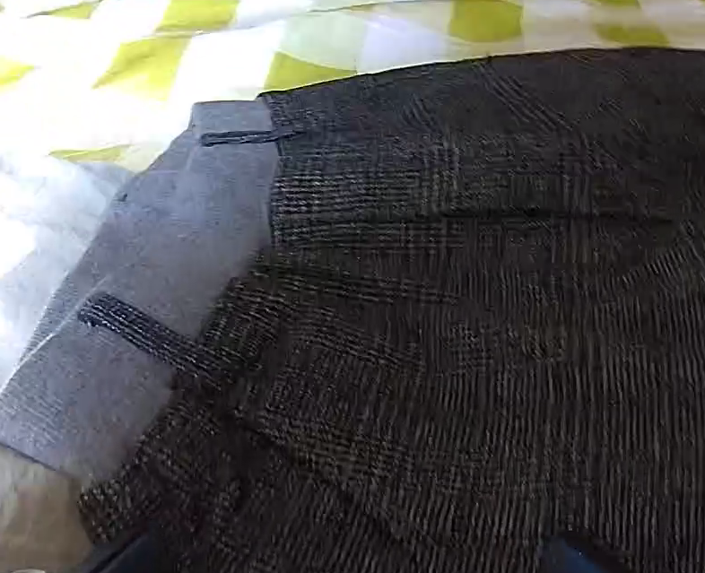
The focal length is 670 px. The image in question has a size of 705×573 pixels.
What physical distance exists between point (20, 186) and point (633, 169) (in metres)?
0.251

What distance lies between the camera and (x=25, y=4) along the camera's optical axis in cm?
50.8

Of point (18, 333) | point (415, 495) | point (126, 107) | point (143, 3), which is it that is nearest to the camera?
point (415, 495)

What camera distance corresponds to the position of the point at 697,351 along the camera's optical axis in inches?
7.29

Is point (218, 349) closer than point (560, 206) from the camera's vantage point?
Yes

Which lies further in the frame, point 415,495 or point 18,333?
point 18,333

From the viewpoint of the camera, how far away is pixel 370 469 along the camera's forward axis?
0.561ft

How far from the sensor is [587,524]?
151 mm

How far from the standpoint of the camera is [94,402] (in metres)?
0.177

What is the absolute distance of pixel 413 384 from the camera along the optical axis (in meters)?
0.196

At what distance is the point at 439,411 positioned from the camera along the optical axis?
0.186m

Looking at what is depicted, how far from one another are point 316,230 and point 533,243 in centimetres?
8.2

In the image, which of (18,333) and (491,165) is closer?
(18,333)

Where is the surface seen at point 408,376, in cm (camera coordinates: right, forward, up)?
(1.7, 19.9, -2.7)

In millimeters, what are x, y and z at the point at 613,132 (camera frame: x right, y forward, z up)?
(116, 281, 72)

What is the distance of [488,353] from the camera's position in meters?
0.203

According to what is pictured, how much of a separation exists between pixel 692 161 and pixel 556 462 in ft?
0.549

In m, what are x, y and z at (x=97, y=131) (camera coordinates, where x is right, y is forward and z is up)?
(-0.157, 0.388, 0.100)

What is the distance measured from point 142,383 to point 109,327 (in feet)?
0.082

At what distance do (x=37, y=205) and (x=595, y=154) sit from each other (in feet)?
0.748

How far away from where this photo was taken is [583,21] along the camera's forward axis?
0.481 meters

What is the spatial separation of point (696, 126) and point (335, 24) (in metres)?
0.286

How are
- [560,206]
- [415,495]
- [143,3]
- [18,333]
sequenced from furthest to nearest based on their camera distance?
[143,3], [560,206], [18,333], [415,495]
